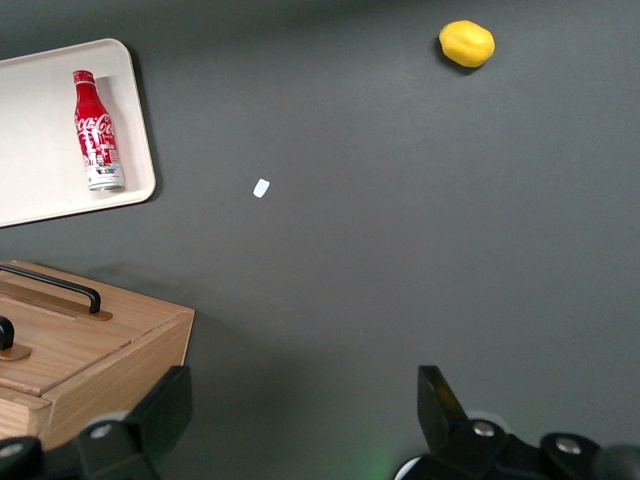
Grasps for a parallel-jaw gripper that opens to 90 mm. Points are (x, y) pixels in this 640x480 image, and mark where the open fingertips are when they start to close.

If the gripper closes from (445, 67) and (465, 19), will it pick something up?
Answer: Yes

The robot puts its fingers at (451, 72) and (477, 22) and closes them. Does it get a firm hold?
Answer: Yes

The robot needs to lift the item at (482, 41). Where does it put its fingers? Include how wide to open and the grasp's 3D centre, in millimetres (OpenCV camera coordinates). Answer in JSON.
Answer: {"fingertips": [[442, 27], [485, 66]], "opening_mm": 89, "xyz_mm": [214, -298, 588]}

